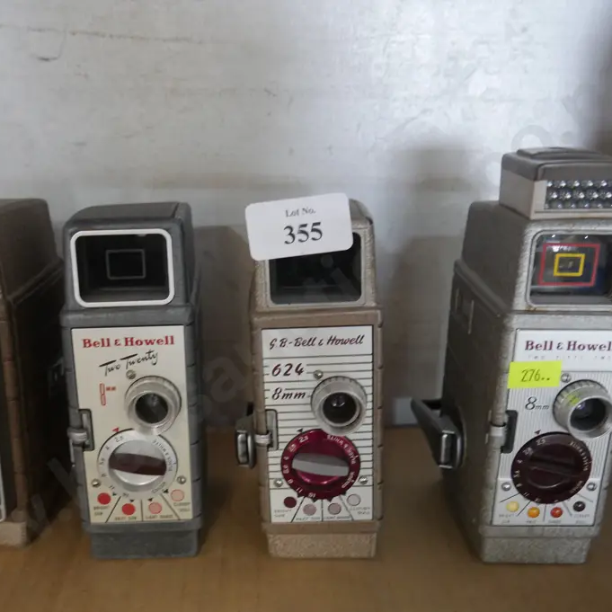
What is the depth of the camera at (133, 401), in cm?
33.4
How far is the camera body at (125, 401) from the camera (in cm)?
33.4
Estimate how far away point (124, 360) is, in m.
0.306
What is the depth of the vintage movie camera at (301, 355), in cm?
33.4
